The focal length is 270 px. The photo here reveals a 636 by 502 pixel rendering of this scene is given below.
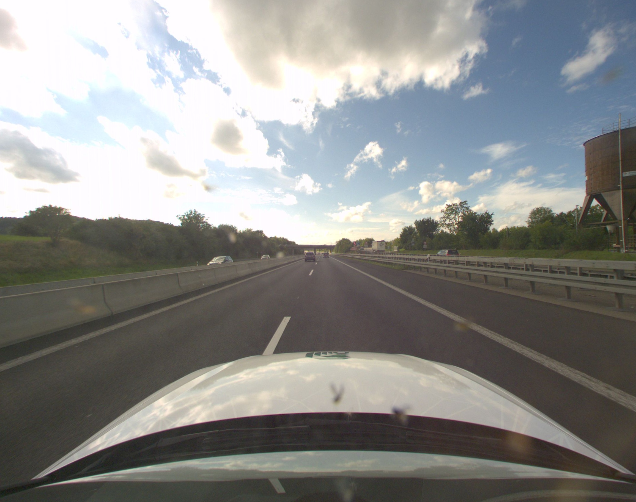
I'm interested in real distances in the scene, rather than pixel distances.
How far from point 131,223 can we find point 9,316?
147ft

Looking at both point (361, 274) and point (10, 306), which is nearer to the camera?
point (10, 306)

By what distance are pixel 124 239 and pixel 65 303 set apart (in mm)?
38306

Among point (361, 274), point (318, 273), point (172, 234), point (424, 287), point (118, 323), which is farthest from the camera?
point (172, 234)

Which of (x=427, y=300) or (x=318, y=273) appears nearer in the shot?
(x=427, y=300)

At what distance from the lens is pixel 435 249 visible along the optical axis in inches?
2480

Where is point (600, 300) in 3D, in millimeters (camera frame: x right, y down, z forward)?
(8304, 1446, 7661)

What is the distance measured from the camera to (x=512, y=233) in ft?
120

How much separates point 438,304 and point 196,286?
9.58 meters

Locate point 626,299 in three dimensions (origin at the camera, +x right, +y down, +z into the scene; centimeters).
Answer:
(920, 144, 775)

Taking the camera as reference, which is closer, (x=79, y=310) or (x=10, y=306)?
(x=10, y=306)

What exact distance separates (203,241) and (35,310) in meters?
53.8

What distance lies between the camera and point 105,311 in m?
6.75

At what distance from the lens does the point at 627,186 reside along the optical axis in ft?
103

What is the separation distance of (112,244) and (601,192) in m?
63.9

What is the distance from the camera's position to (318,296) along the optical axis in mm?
9316

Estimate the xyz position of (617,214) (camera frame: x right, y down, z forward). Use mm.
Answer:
(36397, -4372, 31587)

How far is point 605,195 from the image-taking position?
108 ft

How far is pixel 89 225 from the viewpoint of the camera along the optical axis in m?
35.0

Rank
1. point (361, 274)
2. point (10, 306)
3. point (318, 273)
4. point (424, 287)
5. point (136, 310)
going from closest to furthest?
1. point (10, 306)
2. point (136, 310)
3. point (424, 287)
4. point (361, 274)
5. point (318, 273)

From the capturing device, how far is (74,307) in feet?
20.1

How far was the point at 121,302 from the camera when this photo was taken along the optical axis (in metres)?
7.40

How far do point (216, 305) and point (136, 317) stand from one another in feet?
6.52
